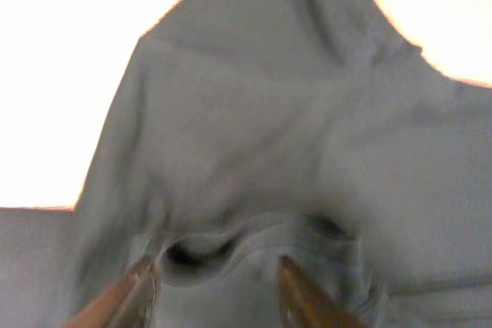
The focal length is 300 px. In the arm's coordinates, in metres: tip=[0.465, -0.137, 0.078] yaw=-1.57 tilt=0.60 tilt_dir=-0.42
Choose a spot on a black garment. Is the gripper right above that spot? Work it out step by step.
Black garment: at (292, 137)
Where the gripper would land: (176, 229)
Error right in the picture ≈ 0.079 m
Error up in the picture ≈ 0.063 m
Picture right, in the arm's axes = (cos(yaw), sin(yaw)) = (cos(-1.57), sin(-1.57)) = (0.001, -1.000)
Picture up, in the arm's axes = (-sin(yaw), cos(yaw)) = (1.000, 0.001)
Move = error right × picture right + error up × picture up = 0.079 × (0.001, -1.000) + 0.063 × (1.000, 0.001) = (0.063, -0.079) m
Target = tip + move = (0.465, -0.137) + (0.063, -0.079) = (0.528, -0.216) m
Length of the move = √(0.063² + (-0.079)²) = 0.101 m
Lined up (within 0.02 m)? 0.101 ≥ 0.02, so no
